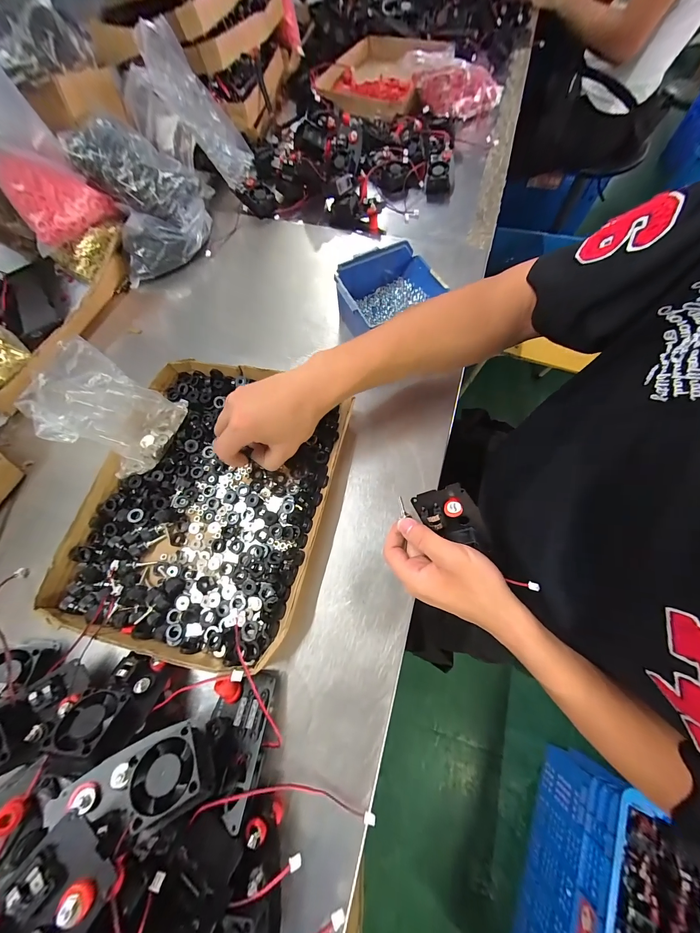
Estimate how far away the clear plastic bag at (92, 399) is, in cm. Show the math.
Endpoints: (38, 373), (164, 450)
Actual size ~ 15.3 cm
Size in the image = sqrt((164 - 38)**2 + (450 - 373)**2) = 148 px
Focal length ~ 310 px
Depth = focal length * actual size / size in the image = 310 * 15.3 / 148 = 32.0 cm
